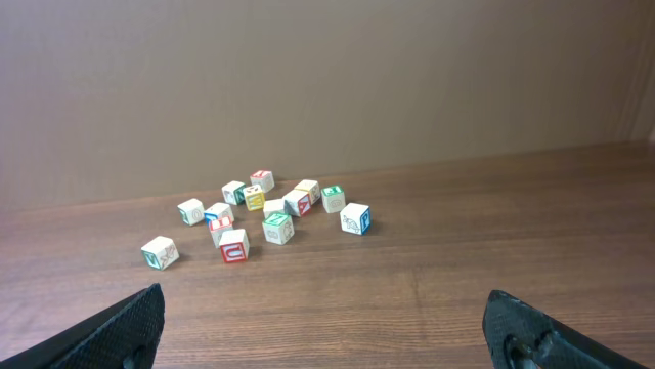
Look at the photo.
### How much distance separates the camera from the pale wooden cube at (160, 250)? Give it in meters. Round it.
About 0.43 metres

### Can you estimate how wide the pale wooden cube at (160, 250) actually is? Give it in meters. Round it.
About 0.04 metres

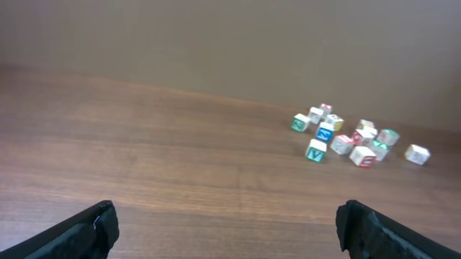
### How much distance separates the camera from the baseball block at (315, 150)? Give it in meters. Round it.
About 0.45 metres

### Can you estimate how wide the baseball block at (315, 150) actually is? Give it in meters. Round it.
About 0.03 metres

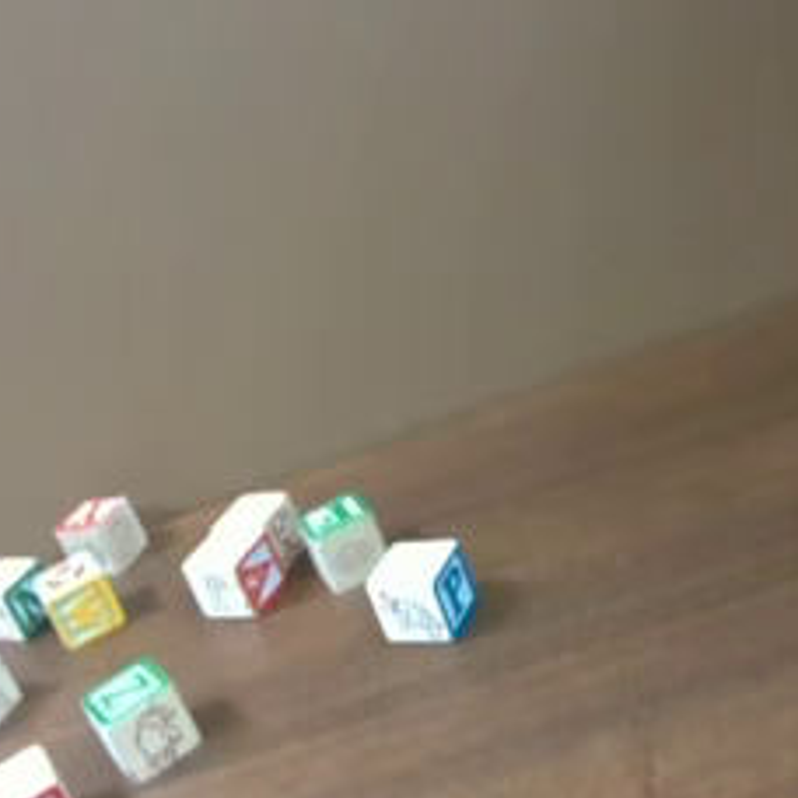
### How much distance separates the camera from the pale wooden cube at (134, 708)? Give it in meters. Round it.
About 0.43 metres

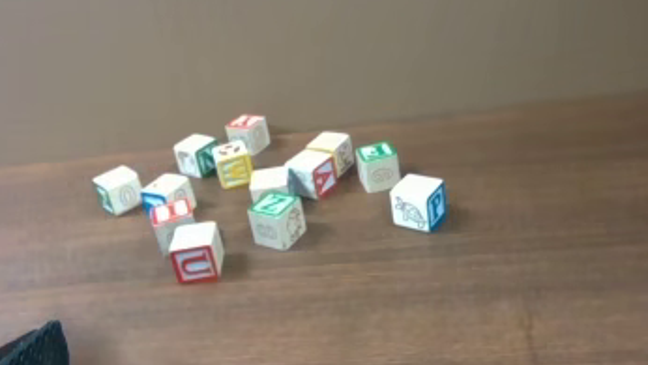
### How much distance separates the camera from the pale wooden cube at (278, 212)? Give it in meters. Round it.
About 0.45 metres

